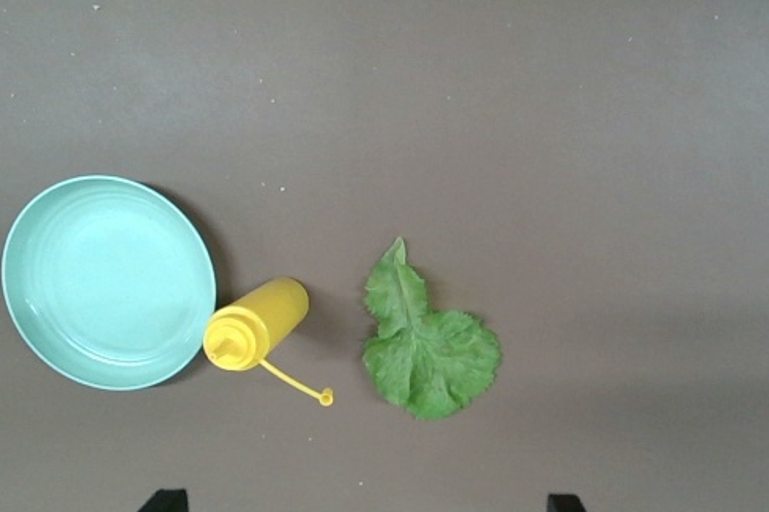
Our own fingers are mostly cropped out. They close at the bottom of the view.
Question: Forward distance along the tool axis, fingertips to the yellow squeeze bottle in centimeters? Leave out the unit.
Answer: 26.8

Question: You're looking through the wrist camera. How would you move to aim straight at the yellow squeeze bottle in centimeters?
Answer: 9.9 to the left; 0.2 up

